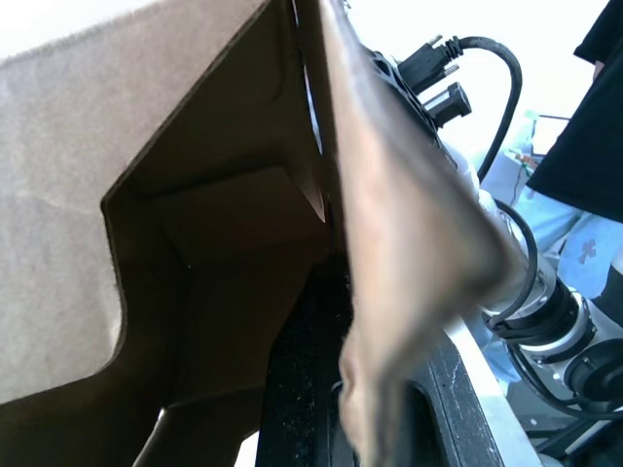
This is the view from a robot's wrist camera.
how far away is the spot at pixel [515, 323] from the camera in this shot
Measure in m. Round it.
I'd estimate 0.28 metres.
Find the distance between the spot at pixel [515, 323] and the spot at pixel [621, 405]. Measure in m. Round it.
Estimated: 0.11 metres.
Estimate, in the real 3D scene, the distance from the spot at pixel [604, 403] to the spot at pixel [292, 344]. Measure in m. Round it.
Roughly 0.34 metres in a straight line.
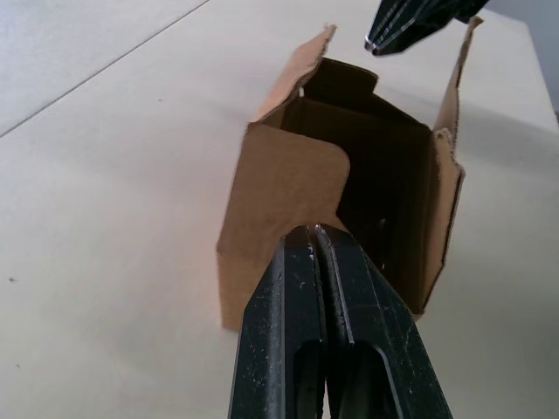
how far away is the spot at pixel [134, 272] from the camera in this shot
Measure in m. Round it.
I'd estimate 0.16 metres.
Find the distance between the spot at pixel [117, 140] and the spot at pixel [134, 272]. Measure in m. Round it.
Estimated: 0.10 metres.
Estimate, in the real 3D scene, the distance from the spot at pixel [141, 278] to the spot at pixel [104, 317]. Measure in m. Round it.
Roughly 0.02 metres in a straight line.
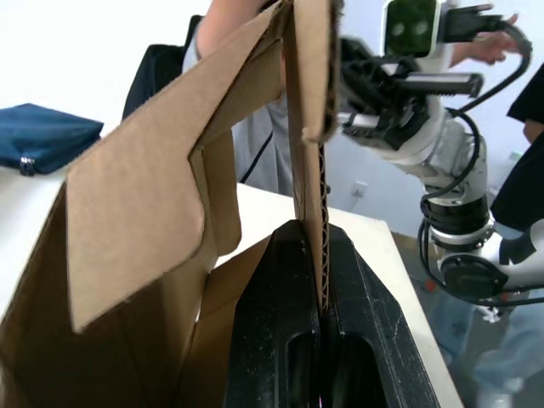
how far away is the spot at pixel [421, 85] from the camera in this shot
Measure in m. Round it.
I'd estimate 0.21 metres.
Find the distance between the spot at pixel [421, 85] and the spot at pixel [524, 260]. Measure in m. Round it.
Estimated: 0.23 metres.
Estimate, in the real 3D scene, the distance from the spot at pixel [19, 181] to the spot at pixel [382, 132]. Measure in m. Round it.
Roughly 0.53 metres in a straight line.
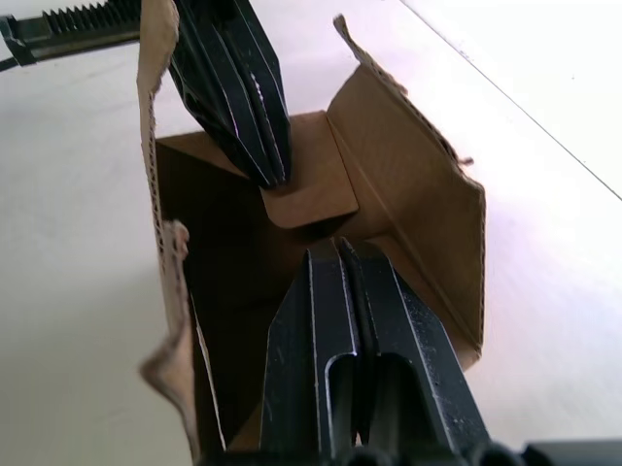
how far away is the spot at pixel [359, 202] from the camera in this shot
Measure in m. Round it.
I'd estimate 0.13 metres.
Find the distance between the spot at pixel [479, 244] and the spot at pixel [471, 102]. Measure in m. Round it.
Estimated: 0.18 metres.
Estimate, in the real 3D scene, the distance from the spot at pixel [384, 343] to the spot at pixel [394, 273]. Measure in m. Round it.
Roughly 0.02 metres in a straight line.
